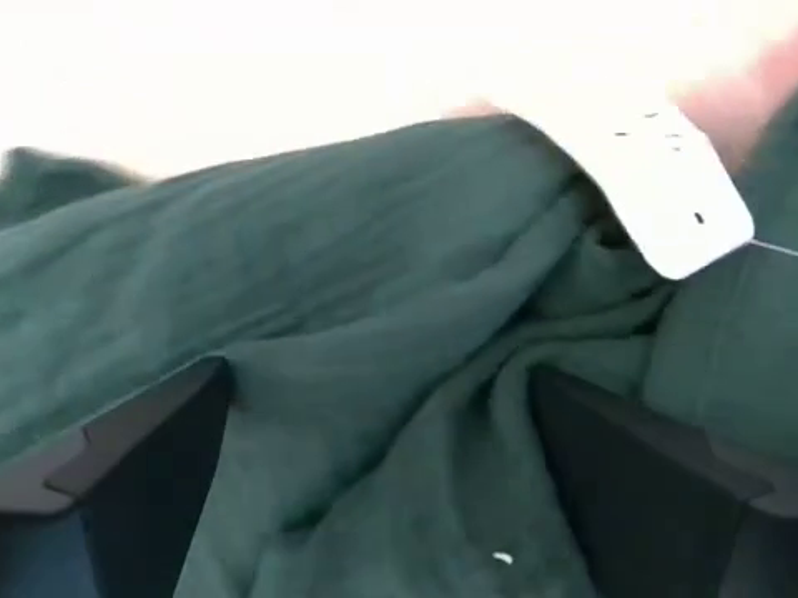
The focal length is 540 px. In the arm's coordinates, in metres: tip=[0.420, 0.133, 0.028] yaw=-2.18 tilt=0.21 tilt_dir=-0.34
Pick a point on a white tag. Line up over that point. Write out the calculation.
White tag: at (640, 150)
Where the gripper would land: (384, 391)
Error right in the picture ≈ 0.046 m
Error up in the picture ≈ 0.046 m
Picture right, in the arm's axes = (cos(yaw), sin(yaw)) = (cos(-2.18), sin(-2.18)) = (-0.572, -0.820)
Picture up, in the arm's axes = (-sin(yaw), cos(yaw)) = (0.820, -0.572)
Move = error right × picture right + error up × picture up = 0.046 × (-0.572, -0.820) + 0.046 × (0.820, -0.572) = (0.011, -0.064) m
New position = tip + move = (0.420, 0.133) + (0.011, -0.064) = (0.431, 0.069) m
Distance to move = √(0.011² + (-0.064)²) = 0.065 m
Lined up before moving (within 0.02 m)? 0.065 ≥ 0.02, so no
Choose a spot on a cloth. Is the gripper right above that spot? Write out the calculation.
Cloth: at (396, 264)
Where the gripper would land: (384, 391)
Error right in the picture ≈ 0.002 m
Error up in the picture ≈ 0.026 m
Picture right, in the arm's axes = (cos(yaw), sin(yaw)) = (cos(-2.18), sin(-2.18)) = (-0.572, -0.820)
Picture up, in the arm's axes = (-sin(yaw), cos(yaw)) = (0.820, -0.572)
Move = error right × picture right + error up × picture up = 0.002 × (-0.572, -0.820) + 0.026 × (0.820, -0.572) = (0.020, -0.017) m
New position = tip + move = (0.420, 0.133) + (0.020, -0.017) = (0.440, 0.116) m
Distance to move = √(0.020² + (-0.017)²) = 0.026 m
Lined up (within 0.02 m)? 0.026 ≥ 0.02, so no
